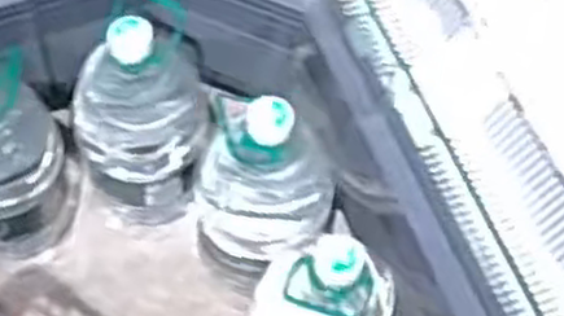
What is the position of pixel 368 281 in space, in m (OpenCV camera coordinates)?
(0.090, 0.130, 1.070)

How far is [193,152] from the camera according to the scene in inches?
48.94

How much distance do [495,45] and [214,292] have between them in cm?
48.6

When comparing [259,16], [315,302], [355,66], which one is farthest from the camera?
[259,16]

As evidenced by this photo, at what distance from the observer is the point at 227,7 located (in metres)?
1.310

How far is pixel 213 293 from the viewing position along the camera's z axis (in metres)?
1.339

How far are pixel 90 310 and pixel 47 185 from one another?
0.183 meters

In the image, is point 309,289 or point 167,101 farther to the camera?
point 167,101

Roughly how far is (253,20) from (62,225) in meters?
0.371

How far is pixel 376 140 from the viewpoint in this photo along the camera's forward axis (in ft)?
3.665

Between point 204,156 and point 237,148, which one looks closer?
point 237,148

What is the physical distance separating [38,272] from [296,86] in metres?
0.427

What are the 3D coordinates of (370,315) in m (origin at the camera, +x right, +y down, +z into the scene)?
(0.093, 0.167, 1.083)

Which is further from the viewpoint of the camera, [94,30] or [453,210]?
[94,30]

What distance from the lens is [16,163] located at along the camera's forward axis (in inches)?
48.51

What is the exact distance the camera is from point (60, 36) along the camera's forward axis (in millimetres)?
1234

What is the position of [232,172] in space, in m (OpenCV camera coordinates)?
(-0.053, 0.016, 1.090)

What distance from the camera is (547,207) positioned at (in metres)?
1.093

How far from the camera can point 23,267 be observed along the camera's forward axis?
132.9cm

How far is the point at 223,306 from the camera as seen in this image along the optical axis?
1331 mm

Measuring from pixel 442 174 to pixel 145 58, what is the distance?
1.168 ft

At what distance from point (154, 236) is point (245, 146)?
13.64 inches

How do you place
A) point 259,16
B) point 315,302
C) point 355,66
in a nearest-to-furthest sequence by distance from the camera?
point 315,302 → point 355,66 → point 259,16
